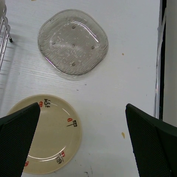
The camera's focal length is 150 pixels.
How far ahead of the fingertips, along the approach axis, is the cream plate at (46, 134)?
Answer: The cream plate at (46, 134) lies ahead of the gripper tips, along the gripper axis, by 3 centimetres.
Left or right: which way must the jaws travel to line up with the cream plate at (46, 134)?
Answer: To center on the cream plate at (46, 134), the arm must translate left.
